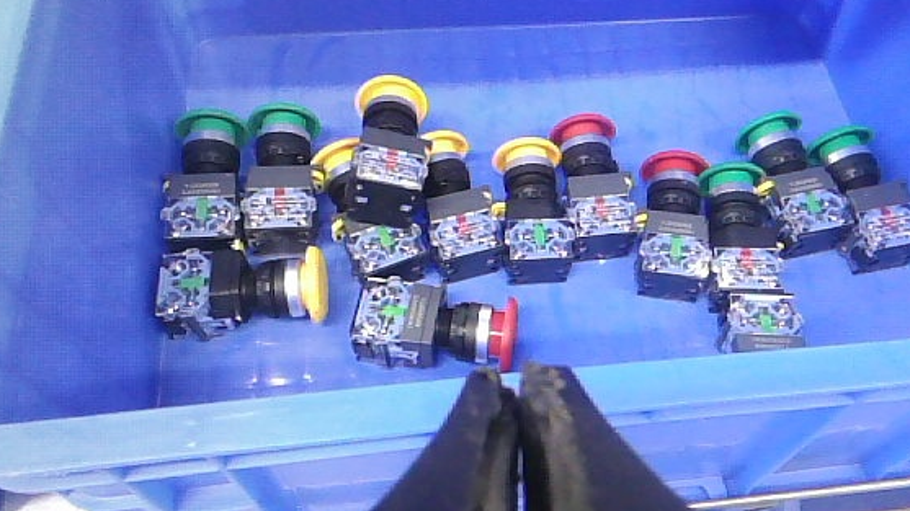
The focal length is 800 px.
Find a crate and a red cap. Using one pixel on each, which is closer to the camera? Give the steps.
Crate: at (680, 10), depth ≈ 52.8 cm
Red cap: at (669, 160), depth ≈ 43.9 cm
Compare the depths: 43.9 < 52.8
Answer: red cap
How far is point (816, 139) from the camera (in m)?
0.454
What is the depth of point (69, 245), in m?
0.304
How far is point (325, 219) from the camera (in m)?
0.430
